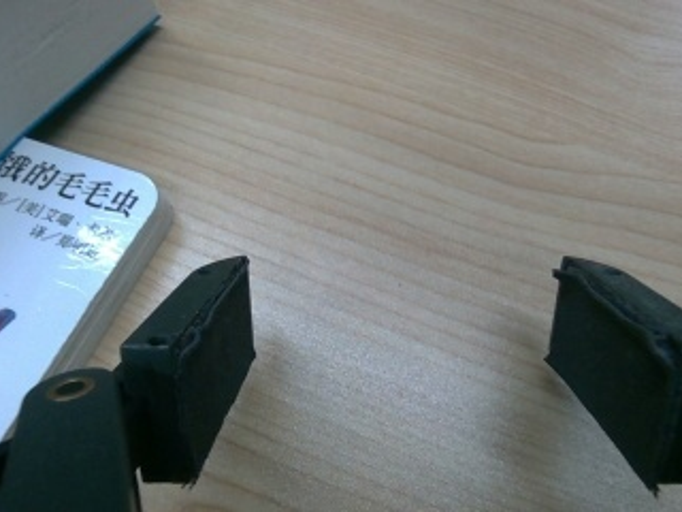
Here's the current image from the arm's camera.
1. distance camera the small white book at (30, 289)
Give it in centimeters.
Roughly 11.0 cm.
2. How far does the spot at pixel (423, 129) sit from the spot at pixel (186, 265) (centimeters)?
Roughly 7.9 cm.
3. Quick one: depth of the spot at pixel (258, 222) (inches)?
Roughly 5.0 in.
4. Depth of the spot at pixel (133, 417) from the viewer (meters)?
Roughly 0.064 m.
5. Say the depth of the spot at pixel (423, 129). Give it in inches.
Roughly 5.5 in.
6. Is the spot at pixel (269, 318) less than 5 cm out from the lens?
No.
